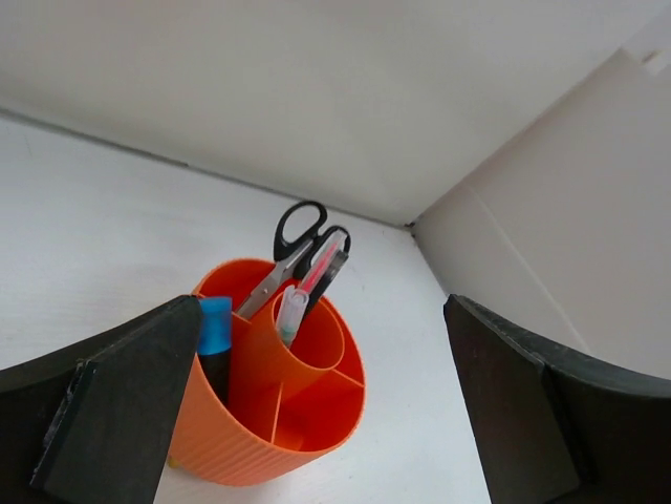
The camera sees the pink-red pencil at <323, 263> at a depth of 287 millimeters.
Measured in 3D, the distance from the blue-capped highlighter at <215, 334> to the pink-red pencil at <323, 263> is 86 millimeters.
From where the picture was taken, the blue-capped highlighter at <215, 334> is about 258 millimeters away.
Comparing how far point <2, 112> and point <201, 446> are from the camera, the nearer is point <201, 446>.
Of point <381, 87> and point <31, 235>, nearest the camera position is point <31, 235>.
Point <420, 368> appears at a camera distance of 571 millimeters.
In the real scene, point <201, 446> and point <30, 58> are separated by 350 millimeters, point to point.
